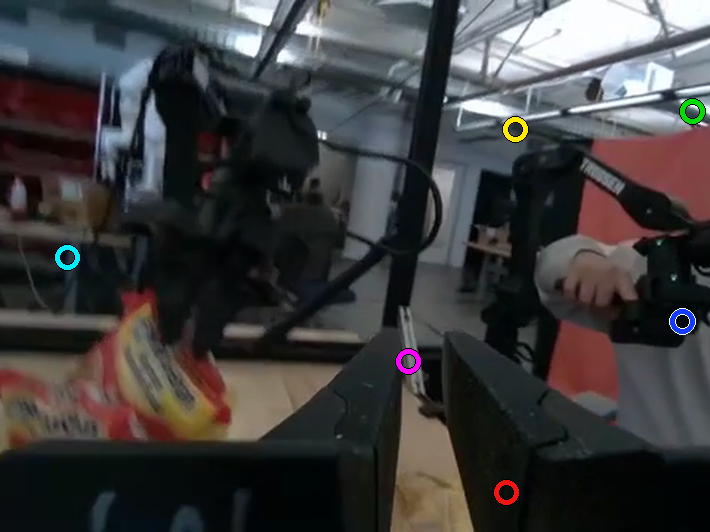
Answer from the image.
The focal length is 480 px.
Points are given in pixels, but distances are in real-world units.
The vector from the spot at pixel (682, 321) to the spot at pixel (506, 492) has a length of 0.47 metres.
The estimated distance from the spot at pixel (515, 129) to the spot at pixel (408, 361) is 4.90 metres.
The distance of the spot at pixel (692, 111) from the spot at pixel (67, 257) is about 5.16 metres.
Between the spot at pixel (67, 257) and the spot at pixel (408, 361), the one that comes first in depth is the spot at pixel (408, 361).
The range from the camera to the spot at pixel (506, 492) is 0.07 metres.
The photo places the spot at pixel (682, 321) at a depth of 0.44 metres.
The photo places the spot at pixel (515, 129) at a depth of 5.09 metres.
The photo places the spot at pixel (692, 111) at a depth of 4.23 metres.
